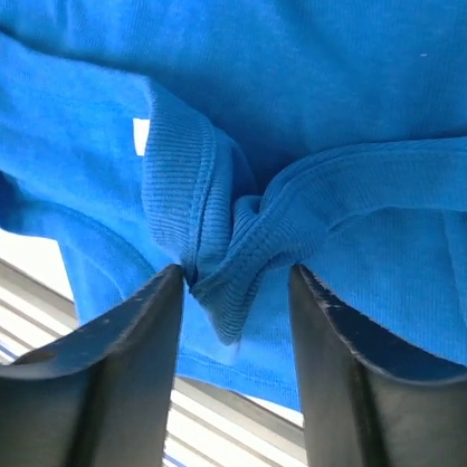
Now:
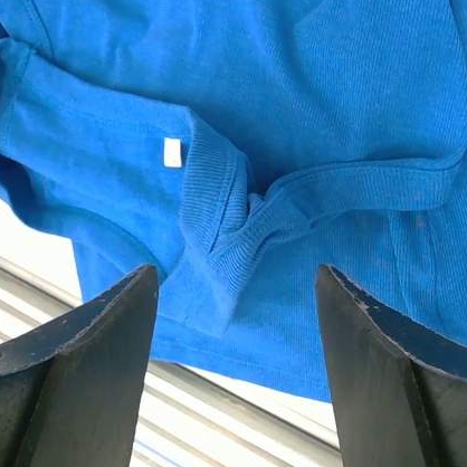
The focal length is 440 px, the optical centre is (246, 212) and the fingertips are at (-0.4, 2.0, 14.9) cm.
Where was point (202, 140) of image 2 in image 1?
[165, 126]
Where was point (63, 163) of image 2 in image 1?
[22, 156]
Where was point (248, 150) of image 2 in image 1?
[240, 130]
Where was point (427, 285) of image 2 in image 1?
out of view
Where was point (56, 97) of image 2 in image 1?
[4, 72]
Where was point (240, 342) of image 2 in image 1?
[257, 359]
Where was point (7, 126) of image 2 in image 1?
out of view
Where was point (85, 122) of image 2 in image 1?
[41, 102]
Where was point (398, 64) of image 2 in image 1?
out of view
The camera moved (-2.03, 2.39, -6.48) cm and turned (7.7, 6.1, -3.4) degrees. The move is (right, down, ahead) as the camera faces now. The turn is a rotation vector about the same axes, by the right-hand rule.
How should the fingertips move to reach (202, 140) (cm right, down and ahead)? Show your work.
Match in image 1: (165, 126)
Lens distortion: small
Without the rotation = (165, 126) rotated by (-7.7, -6.1, 3.4) degrees = (121, 179)
Parallax in x = 121 - 202 = -81 px
Pixels from centre = 121 - 246 = -125 px
Depth = (focal length × move right - pixels from centre × move ahead) / parallax = (440 × (-2.03) - (-125) × (-6.48)) / (-81) = (-893.2 - 810) / (-81) = -1703.2 / (-81) = 21.0 cm
Right of the camera = (x - centre x) × depth / focal length = (202 - 246) × 21.0 / 440 = -2.1 cm
Down from the camera = (y - centre y) × depth / focal length = (140 - 212) × 21.0 / 440 = -3.4 cm
From the fingertips = (right, down, depth) - fingertips = (-2.1, -3.4, 21.0) - (-0.4, 2.0, 14.9) = (-1.7, -5.4, 6.1) cm
Is that point where the fingertips would close? no
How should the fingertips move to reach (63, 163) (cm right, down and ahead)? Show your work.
Match in image 1: (22, 156)
Lens distortion: small
Without the rotation = (22, 156) rotated by (-7.7, -6.1, 3.4) degrees = (-36, 199)
Parallax in x = -36 - 63 = -99 px
Pixels from centre = -36 - 246 = -282 px
Depth = (focal length × move right - pixels from centre × move ahead) / parallax = (440 × (-2.03) - (-282) × (-6.48)) / (-99) = (-893.2 - 1827.36) / (-99) = -2720.56 / (-99) = 27.5 cm
Right of the camera ≈ -11.6 cm
Down from the camera ≈ -3.1 cm
From the fingertips = (right, down, depth) - fingertips = (-11.6, -3.1, 27.5) - (-0.4, 2.0, 14.9) = (-11.2, -5.1, 12.6) cm
Is that point where the fingertips would close? no
